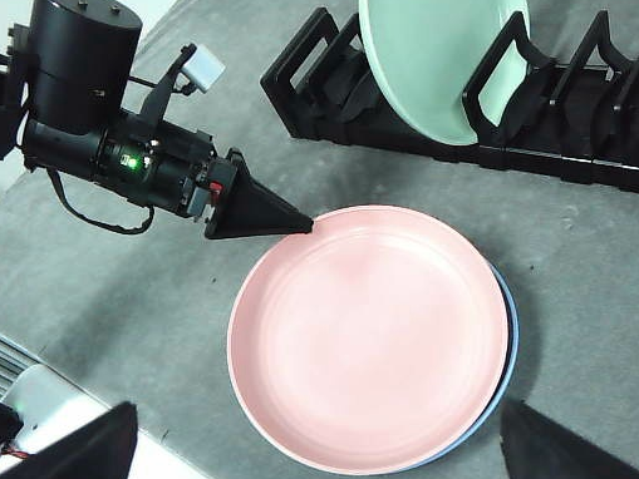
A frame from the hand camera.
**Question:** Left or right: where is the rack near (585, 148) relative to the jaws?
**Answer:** Right, I think.

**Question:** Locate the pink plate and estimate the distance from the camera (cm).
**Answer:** (365, 352), 43.7 cm

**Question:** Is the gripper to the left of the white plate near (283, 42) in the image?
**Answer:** No white plate in view, so I can't say.

